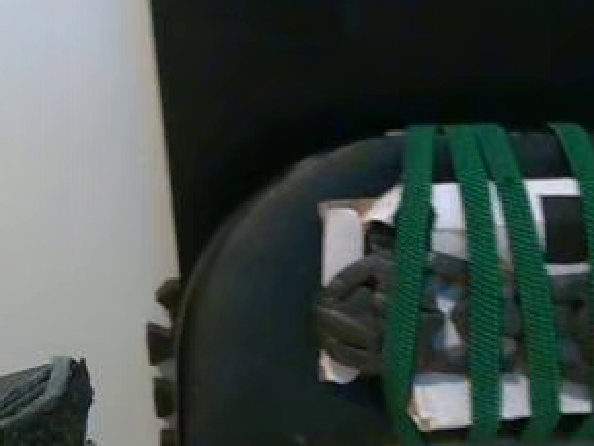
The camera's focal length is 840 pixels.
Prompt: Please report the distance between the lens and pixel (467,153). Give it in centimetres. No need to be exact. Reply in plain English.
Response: From where the picture was taken, pixel (467,153) is about 45 centimeters away.

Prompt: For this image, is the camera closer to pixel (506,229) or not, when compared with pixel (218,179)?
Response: yes

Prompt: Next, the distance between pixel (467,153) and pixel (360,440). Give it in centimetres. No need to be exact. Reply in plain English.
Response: Pixel (467,153) and pixel (360,440) are 17 centimeters apart.

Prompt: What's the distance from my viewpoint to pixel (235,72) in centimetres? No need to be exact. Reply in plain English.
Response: From where the picture was taken, pixel (235,72) is about 48 centimeters away.

